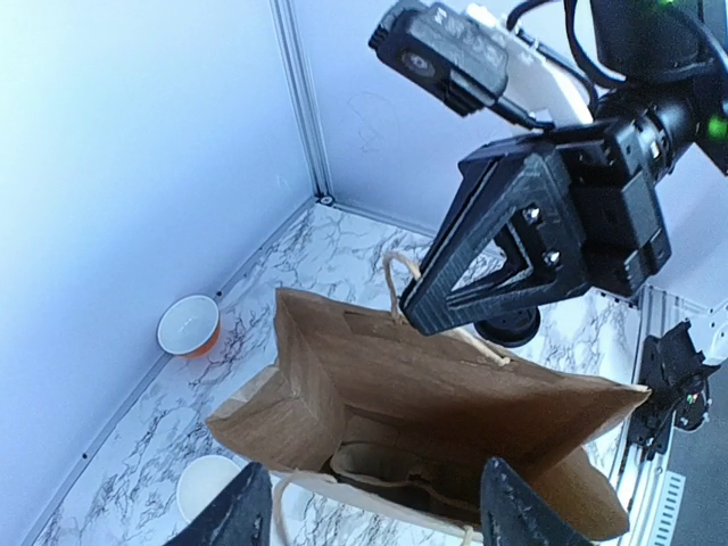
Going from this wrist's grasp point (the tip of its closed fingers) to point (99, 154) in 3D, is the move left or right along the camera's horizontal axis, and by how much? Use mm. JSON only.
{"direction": "left", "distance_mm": 375}

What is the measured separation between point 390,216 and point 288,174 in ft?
0.782

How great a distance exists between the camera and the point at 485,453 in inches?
15.46

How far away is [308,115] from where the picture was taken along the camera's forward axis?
733 millimetres

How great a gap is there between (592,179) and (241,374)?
0.569 metres

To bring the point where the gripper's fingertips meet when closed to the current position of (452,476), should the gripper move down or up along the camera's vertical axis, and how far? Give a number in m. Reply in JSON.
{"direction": "down", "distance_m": 0.175}

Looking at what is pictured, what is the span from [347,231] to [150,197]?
38.6 cm

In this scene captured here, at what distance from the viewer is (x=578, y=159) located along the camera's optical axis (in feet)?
0.420

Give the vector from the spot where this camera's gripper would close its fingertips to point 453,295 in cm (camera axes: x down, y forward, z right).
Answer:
(-4.7, 6.3, 3.3)

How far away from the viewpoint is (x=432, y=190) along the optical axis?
73.3 cm

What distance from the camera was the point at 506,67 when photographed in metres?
0.122

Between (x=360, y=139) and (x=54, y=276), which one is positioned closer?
(x=54, y=276)

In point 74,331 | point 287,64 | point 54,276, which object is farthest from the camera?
point 287,64

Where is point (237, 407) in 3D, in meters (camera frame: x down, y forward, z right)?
(0.081, 0.225, -0.085)

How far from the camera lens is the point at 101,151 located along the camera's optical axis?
422 millimetres

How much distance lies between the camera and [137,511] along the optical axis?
434 mm

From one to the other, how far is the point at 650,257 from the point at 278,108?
709 millimetres

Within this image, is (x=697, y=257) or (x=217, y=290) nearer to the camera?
(x=697, y=257)

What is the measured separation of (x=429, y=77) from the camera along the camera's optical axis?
13.7 centimetres

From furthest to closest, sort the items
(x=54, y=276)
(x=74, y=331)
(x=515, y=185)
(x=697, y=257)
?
(x=697, y=257) > (x=74, y=331) > (x=54, y=276) > (x=515, y=185)

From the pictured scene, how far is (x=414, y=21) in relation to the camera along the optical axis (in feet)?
0.372

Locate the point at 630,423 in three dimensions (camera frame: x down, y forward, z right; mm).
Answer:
(206, 441, 374)

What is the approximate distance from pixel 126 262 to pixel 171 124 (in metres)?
0.224

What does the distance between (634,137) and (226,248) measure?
0.700 m

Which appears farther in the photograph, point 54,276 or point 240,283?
point 240,283

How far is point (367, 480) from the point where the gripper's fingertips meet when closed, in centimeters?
35.9

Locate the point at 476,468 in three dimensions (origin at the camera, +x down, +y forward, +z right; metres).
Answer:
(0.218, 0.401, 0.122)
